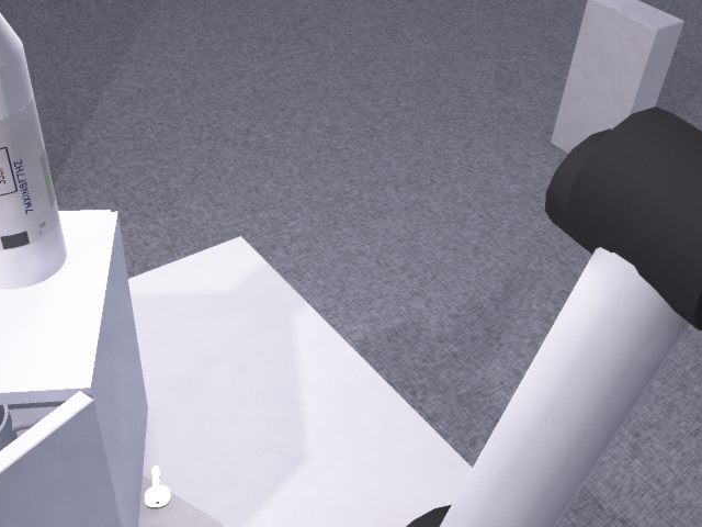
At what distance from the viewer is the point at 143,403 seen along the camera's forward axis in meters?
0.86

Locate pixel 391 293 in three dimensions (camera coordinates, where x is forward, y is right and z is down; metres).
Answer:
(2.188, 0.111, 0.083)

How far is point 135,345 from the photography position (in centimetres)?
82.0

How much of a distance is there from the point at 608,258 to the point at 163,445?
22.45 inches

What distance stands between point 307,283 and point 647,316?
5.766 feet

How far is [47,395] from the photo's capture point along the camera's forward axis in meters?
0.57

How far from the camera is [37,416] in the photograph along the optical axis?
87.4 cm

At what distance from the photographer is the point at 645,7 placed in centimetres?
249.1

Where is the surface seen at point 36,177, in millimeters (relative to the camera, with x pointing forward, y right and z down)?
(605, -235, -65)

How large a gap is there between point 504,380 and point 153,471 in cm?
127.3

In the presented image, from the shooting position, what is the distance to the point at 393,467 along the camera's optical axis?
865mm

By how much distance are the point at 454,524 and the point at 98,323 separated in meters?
0.31

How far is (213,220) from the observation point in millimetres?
2389

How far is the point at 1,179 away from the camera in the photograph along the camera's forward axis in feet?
1.91

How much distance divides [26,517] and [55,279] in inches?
7.51

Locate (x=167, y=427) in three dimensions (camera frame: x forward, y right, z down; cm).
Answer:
(88.9, -20.3, 18.2)

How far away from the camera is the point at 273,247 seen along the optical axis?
230.9cm
